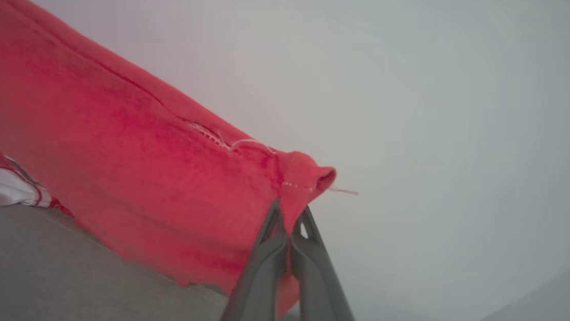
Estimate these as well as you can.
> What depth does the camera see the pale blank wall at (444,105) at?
About 0.220 metres
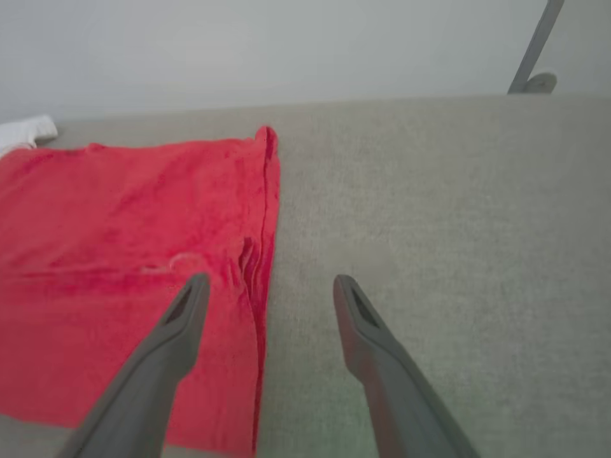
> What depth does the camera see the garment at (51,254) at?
About 0.208 metres
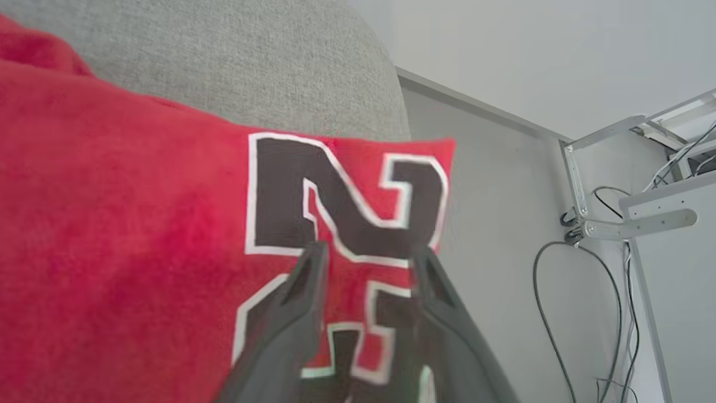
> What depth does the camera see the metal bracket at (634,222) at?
About 0.859 metres
